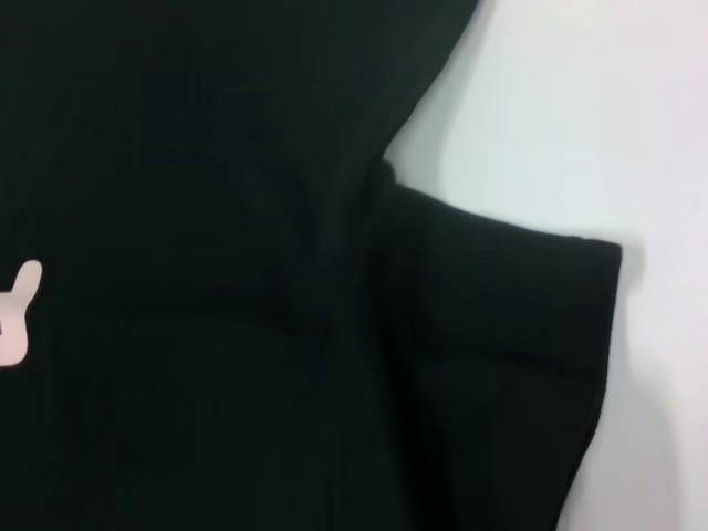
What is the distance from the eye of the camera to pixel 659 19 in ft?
0.864
